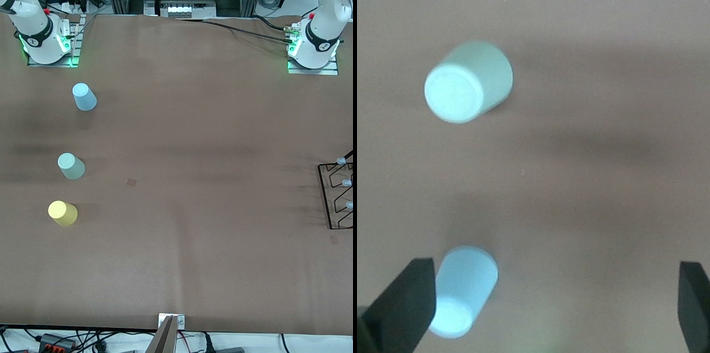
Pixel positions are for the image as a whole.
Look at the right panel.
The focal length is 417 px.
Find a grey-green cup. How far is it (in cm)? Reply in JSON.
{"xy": [464, 83], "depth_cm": 37.5}
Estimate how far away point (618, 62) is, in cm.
44.9
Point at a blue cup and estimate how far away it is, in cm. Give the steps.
Position in the image: (462, 290)
Endpoints: (437, 335), (481, 248)
Span in pixels = sqrt((481 - 437)^2 + (335 - 248)^2) = 97 px
Physical span ≈ 11.2 cm
Distance = focal length * physical span / span in pixels = 417 * 11.2 / 97 = 48.1 cm
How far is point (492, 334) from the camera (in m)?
0.579
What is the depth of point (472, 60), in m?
0.396
